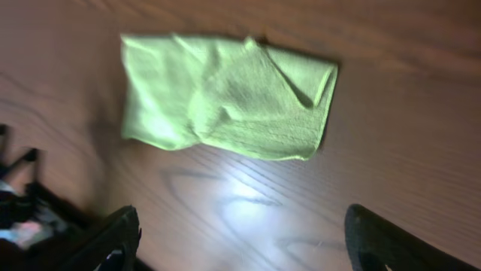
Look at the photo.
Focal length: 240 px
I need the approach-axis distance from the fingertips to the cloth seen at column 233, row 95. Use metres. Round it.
0.22 m
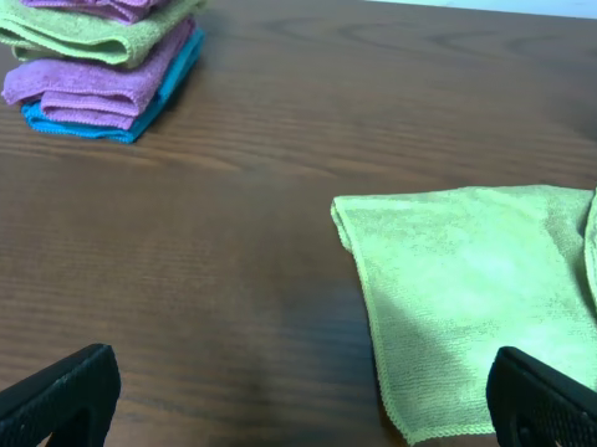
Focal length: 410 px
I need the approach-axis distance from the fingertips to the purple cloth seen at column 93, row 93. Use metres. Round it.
0.24 m
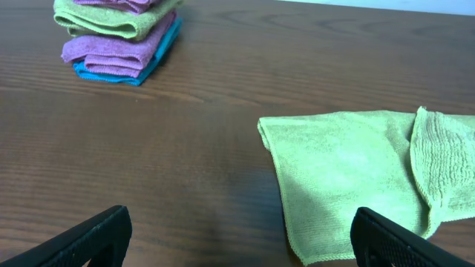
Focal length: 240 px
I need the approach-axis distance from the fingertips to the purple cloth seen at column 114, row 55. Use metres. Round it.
0.24 m
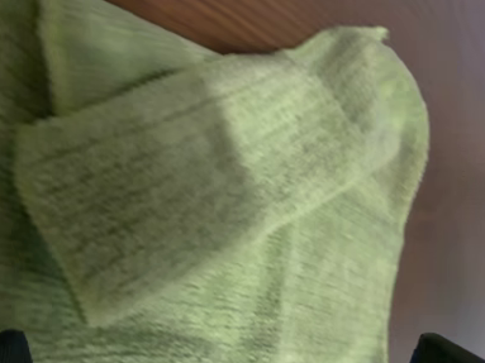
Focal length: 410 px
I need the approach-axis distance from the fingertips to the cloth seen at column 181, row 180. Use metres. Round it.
0.05 m
